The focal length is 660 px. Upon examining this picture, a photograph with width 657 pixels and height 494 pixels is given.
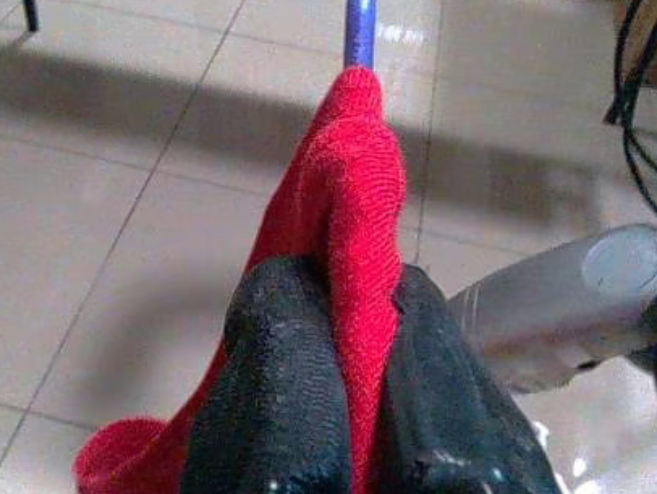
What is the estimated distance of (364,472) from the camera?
63 mm

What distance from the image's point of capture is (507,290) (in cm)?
48.6

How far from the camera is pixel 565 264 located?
450 mm

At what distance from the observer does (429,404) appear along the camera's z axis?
6.1 centimetres

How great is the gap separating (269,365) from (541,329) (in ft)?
1.376

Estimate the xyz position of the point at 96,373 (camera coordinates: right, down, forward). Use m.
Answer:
(-0.350, 0.191, 0.972)

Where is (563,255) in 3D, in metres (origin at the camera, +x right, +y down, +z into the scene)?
(0.159, 0.006, 0.457)

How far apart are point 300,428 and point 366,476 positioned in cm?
1.0

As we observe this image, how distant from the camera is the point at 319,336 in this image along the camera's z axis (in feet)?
0.221

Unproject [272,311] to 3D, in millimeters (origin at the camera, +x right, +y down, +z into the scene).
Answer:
(-6, 7, 70)

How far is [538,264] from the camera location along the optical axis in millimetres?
473

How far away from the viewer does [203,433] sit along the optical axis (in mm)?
62

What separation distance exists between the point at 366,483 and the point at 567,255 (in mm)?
421

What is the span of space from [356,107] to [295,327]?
0.033 m

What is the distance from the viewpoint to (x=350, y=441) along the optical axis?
63 millimetres

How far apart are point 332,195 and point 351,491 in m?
0.032

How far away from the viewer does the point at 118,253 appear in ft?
3.645
